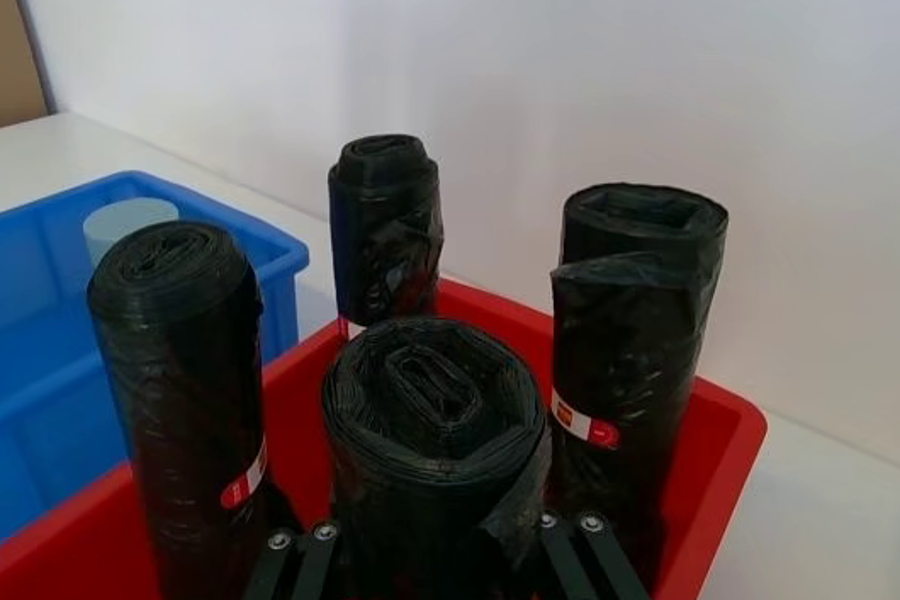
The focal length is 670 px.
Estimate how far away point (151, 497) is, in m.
0.193
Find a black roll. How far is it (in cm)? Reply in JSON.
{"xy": [435, 417], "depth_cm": 12.2}
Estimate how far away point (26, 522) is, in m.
0.283
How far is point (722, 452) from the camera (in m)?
0.256
